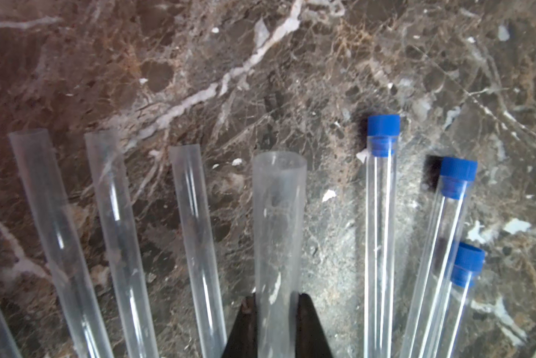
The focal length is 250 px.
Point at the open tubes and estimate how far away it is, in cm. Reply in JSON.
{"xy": [112, 218], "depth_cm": 13.9}
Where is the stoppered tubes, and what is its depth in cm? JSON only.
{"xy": [379, 218], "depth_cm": 14.5}
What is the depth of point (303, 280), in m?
0.146
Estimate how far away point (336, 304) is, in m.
0.148
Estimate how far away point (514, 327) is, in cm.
15.2
